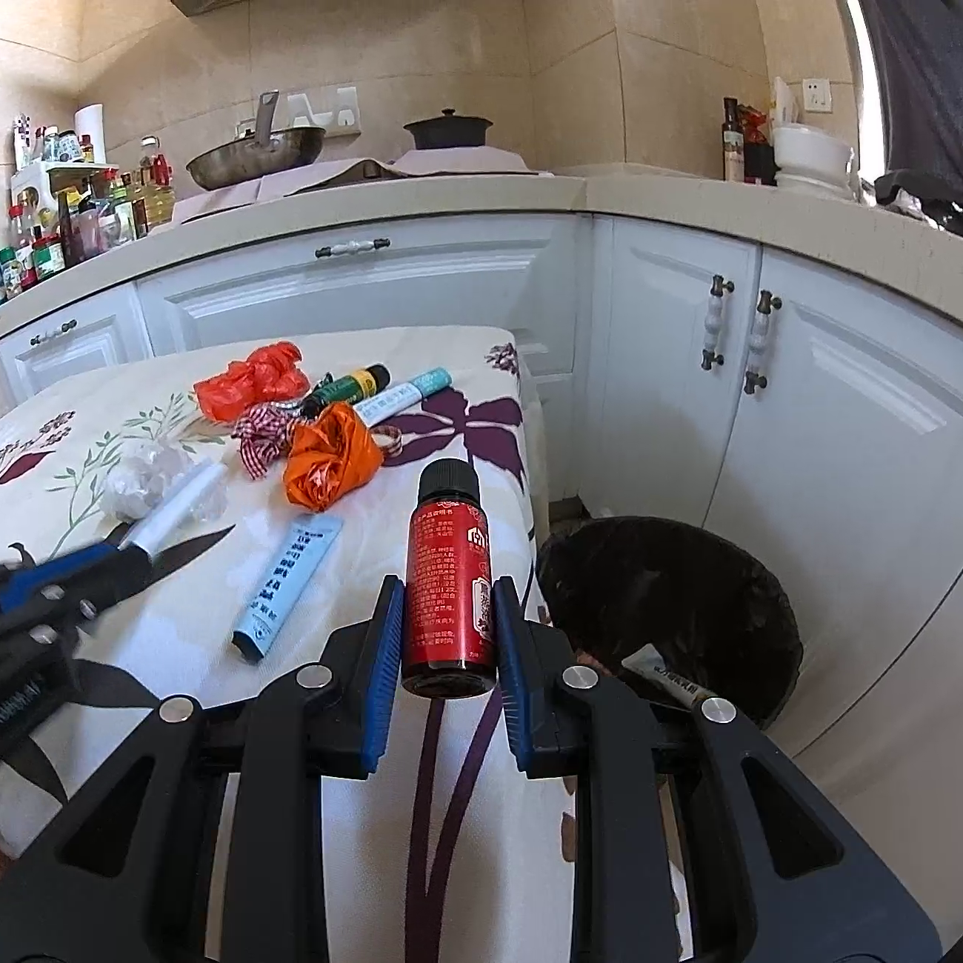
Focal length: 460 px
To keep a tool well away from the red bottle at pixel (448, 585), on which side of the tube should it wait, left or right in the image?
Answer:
right
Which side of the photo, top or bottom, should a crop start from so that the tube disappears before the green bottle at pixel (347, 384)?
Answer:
bottom
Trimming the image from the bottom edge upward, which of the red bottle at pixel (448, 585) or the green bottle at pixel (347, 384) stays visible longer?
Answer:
the green bottle
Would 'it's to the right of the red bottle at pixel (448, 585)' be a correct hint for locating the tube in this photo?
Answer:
yes
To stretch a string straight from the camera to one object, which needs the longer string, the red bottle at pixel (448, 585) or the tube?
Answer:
the tube
